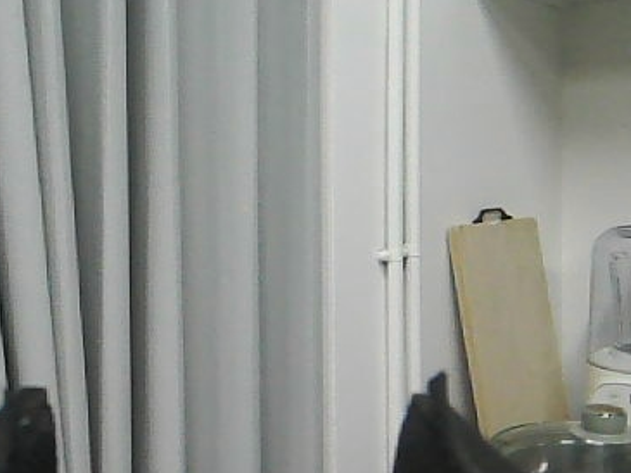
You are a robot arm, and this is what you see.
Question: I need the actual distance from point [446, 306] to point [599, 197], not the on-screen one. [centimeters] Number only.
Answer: 44

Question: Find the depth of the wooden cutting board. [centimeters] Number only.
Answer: 135

